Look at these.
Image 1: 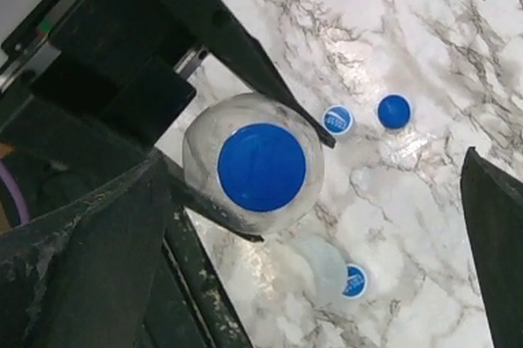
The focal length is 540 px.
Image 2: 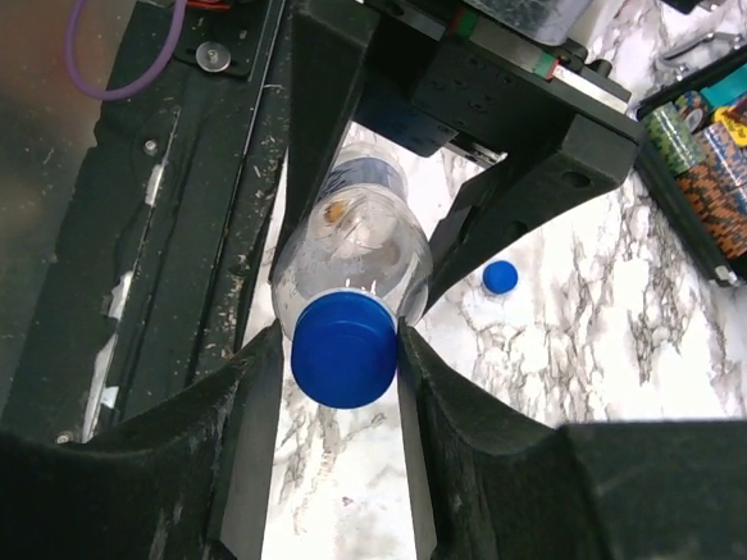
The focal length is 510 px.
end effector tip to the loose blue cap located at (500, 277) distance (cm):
33.9
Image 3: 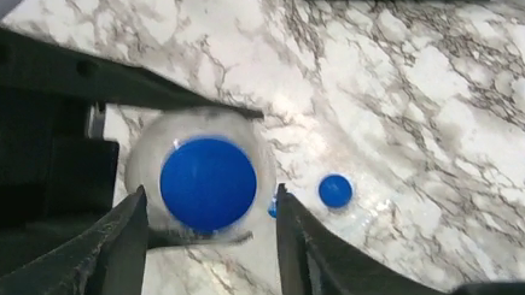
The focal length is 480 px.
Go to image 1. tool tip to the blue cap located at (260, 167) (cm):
3.3
